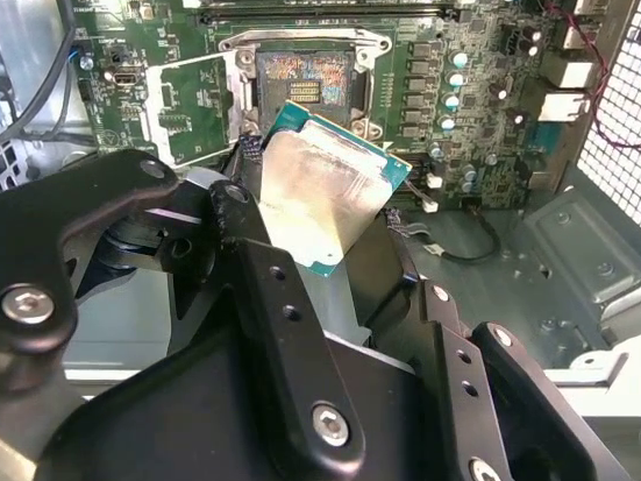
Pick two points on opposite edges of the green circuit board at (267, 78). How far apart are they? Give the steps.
Real span ≈ 27.7 cm
Edges: (79, 78), (525, 78)
Span in the image = 525 - 79 = 446 px
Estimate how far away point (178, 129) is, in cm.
30.8
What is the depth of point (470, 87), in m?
0.287
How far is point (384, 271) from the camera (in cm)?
12.9
